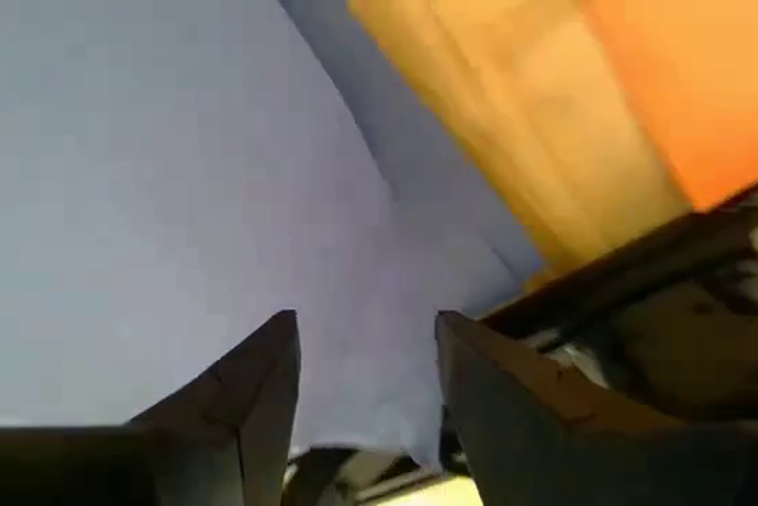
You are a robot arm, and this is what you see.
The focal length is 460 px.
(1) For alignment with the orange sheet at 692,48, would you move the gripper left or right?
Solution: Right
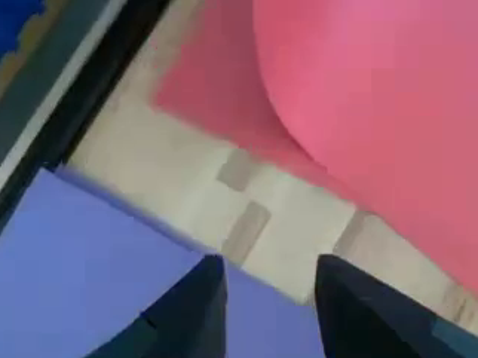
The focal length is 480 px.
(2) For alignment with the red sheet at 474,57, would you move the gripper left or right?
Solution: Right
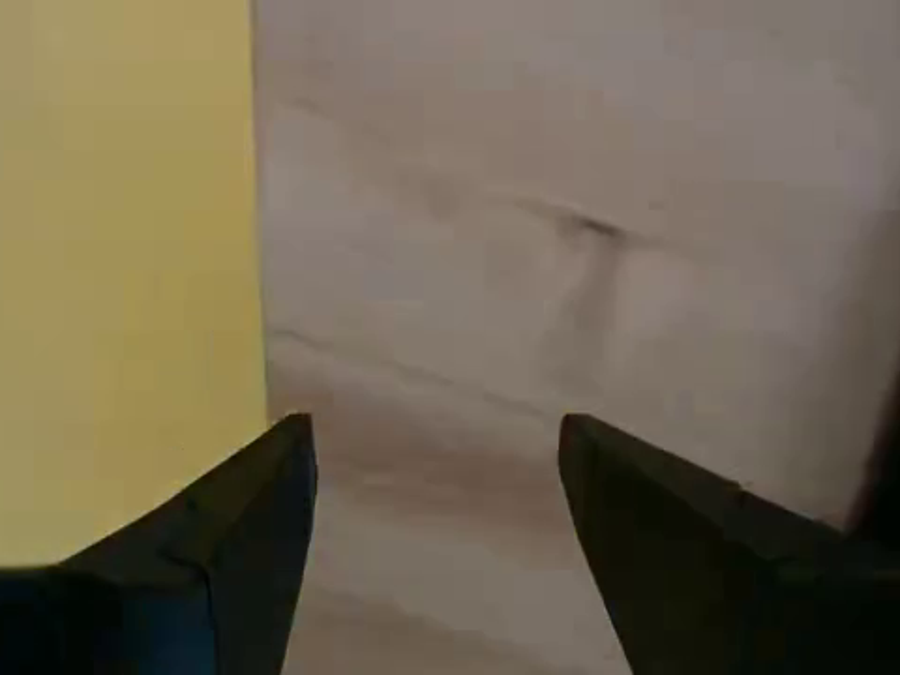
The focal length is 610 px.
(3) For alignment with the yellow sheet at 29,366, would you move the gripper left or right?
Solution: Left
